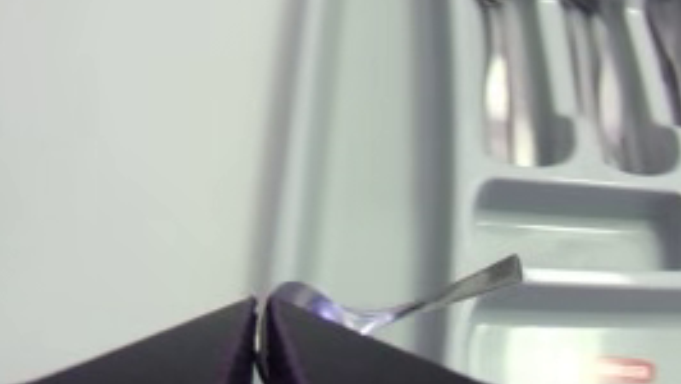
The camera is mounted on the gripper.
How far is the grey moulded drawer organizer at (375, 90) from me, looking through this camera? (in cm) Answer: 35.3
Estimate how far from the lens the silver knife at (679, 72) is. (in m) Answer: 0.347
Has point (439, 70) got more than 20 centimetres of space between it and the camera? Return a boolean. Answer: true
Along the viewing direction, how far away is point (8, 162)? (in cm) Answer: 34.3
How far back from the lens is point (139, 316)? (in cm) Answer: 29.9
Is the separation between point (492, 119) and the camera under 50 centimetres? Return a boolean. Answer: true
